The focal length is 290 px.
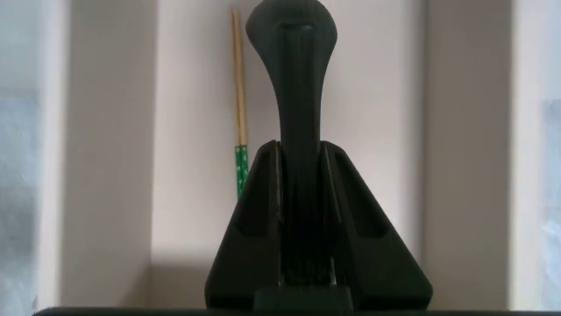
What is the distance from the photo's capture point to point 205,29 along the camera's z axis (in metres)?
0.333

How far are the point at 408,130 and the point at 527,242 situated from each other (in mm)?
158

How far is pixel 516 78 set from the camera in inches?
7.62

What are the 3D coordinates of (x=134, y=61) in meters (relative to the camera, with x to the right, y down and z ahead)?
(-0.146, -0.097, 0.291)

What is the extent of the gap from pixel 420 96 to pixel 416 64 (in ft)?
0.117

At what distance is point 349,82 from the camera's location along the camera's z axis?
32.4 cm

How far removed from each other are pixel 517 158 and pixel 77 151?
0.315 metres

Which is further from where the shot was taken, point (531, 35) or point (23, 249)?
point (23, 249)

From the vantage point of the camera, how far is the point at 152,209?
342 millimetres

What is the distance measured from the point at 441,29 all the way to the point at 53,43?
332mm

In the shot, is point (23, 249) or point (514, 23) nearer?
point (514, 23)

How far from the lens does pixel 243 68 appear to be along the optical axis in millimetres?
331

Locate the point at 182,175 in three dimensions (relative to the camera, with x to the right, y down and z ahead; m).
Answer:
(-0.113, 0.022, 0.339)

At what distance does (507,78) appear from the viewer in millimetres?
196

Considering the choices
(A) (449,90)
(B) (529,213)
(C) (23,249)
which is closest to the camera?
(B) (529,213)

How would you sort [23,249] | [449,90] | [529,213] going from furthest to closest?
[23,249] → [449,90] → [529,213]

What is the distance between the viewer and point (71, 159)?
8.38 inches

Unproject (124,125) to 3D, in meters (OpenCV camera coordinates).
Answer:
(-0.150, -0.030, 0.280)

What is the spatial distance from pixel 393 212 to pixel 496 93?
0.161m

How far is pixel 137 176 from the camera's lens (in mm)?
307

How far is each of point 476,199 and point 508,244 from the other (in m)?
0.043

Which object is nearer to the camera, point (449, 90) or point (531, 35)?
point (531, 35)

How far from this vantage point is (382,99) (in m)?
0.321
